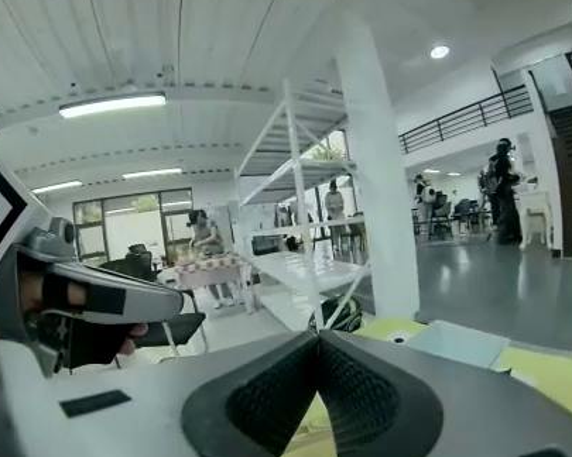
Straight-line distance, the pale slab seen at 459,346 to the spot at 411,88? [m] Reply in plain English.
The distance is about 8.61m.

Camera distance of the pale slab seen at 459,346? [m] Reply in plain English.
Roughly 0.31m from the viewpoint.

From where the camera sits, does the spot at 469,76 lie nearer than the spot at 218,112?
No.

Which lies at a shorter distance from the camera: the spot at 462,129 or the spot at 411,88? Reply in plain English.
The spot at 462,129 is the nearer one.

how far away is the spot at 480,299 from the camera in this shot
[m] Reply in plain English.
Somewhere near 1.24m.

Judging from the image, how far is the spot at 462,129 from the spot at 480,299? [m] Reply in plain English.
6.36m

